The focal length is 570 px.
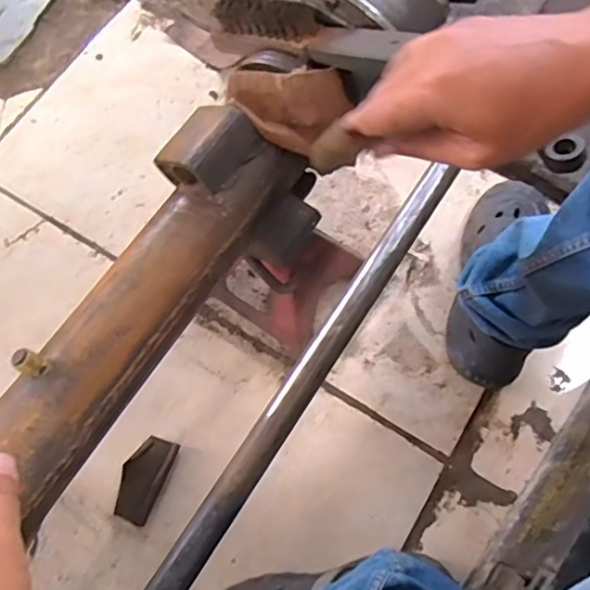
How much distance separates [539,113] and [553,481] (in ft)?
1.509

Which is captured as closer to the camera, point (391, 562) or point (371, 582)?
point (371, 582)

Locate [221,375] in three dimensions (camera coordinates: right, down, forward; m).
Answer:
(-0.096, 0.105, 0.737)

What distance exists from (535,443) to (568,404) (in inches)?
2.67

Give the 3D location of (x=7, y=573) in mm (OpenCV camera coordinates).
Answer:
(-111, 108, 218)

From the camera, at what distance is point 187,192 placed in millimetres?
451

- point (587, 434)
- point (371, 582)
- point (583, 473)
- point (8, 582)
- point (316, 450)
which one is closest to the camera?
point (8, 582)

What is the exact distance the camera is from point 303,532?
669 millimetres

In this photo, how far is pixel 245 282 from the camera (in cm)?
77.6

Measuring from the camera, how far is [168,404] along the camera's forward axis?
2.371 ft

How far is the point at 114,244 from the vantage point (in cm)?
81.7

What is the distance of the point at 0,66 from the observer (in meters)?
0.934

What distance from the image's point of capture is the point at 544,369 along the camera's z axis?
727 mm

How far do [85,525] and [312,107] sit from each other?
0.550 m

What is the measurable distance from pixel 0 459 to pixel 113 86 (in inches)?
29.86

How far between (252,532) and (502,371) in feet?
1.151

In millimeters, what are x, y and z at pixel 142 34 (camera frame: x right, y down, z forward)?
(-254, -433, 941)

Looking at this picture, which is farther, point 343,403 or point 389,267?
point 343,403

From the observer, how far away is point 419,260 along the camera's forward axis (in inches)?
30.85

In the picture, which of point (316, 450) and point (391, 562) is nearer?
point (391, 562)

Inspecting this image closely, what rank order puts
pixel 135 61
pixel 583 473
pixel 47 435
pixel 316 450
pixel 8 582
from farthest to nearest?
pixel 135 61 → pixel 316 450 → pixel 583 473 → pixel 47 435 → pixel 8 582

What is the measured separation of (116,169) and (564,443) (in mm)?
708

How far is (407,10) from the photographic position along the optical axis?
0.473 meters
